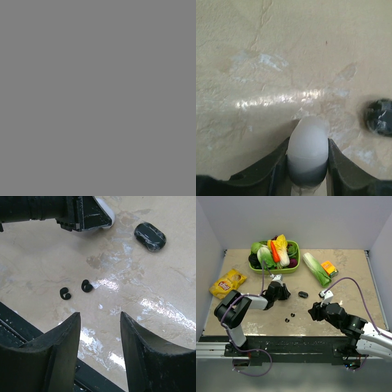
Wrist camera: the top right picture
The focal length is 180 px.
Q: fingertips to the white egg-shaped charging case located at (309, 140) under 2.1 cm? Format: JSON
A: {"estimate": false}
